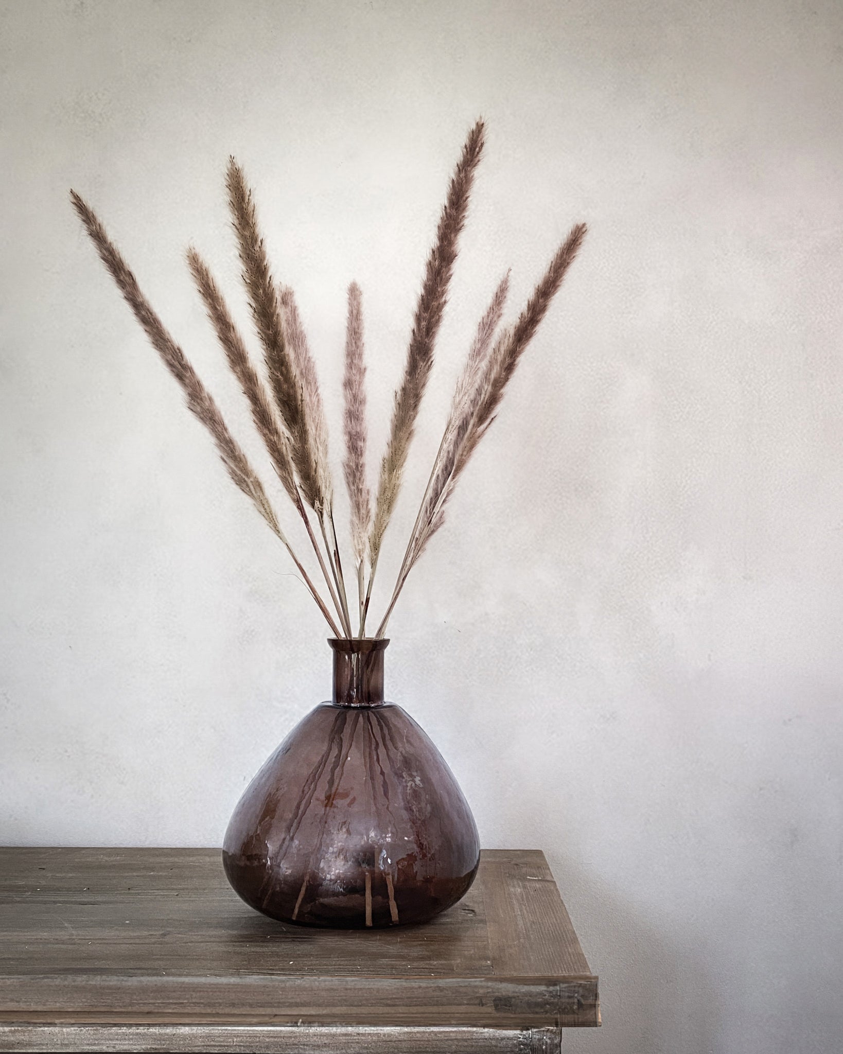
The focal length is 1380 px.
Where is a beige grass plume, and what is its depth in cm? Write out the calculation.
Position in the image: (426, 335)
Endpoints: (372, 560), (479, 120)
Apparent size = √((479 − 372)² + (560 − 120)²) = 453 px
Physical size ≈ 44.4 cm
Depth = focal length × physical size ÷ apparent size = 1380 × 44.4 ÷ 453 = 135.3 cm
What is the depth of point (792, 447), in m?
1.629
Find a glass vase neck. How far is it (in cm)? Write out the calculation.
Position in the image: (358, 671)
Endpoints: (357, 705), (359, 640)
Apparent size = √((359 − 357)² + (705 − 640)²) = 65 px
Physical size ≈ 6.5 cm
Depth = focal length × physical size ÷ apparent size = 1380 × 6.5 ÷ 65 = 138.0 cm
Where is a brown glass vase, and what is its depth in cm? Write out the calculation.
Position in the image: (353, 813)
Endpoints: (334, 925), (383, 642)
Apparent size = √((383 − 334)² + (925 − 642)²) = 287 px
Physical size ≈ 26.9 cm
Depth = focal length × physical size ÷ apparent size = 1380 × 26.9 ÷ 287 = 129.3 cm
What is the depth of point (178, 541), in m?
1.659
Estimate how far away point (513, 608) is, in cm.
163.9
